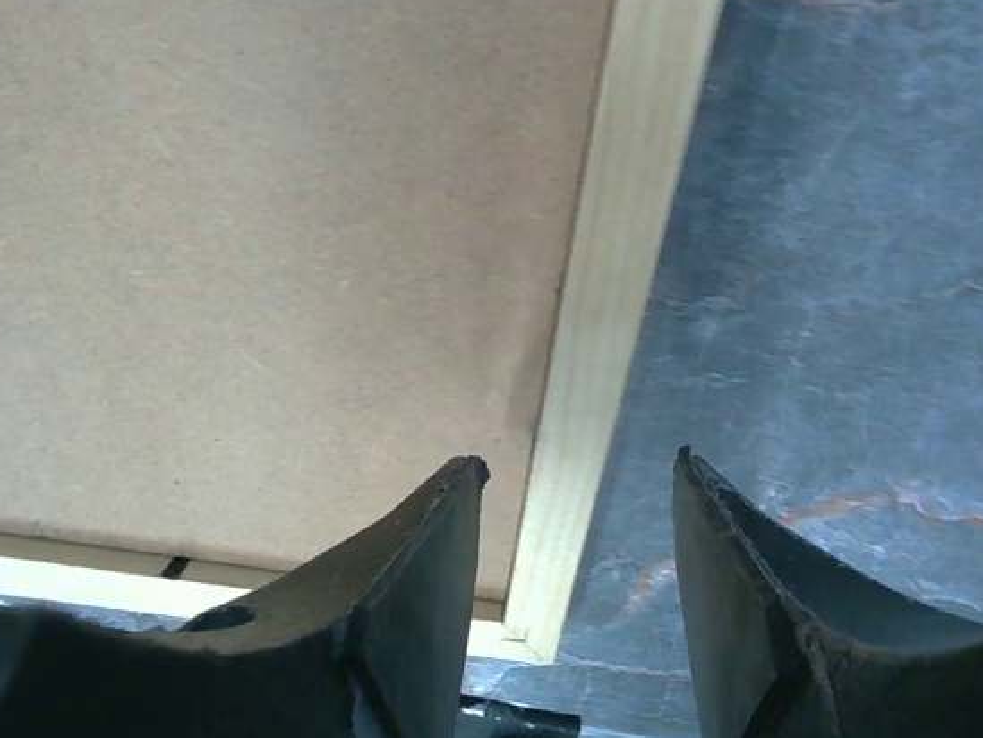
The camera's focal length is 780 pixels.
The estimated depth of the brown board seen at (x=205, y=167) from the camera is 13.9 cm.
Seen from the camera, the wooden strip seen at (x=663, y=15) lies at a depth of 11.7 cm.
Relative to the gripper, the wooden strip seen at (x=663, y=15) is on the right.
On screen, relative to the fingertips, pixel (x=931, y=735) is lower.
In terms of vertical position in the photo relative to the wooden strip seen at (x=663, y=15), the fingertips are further down.
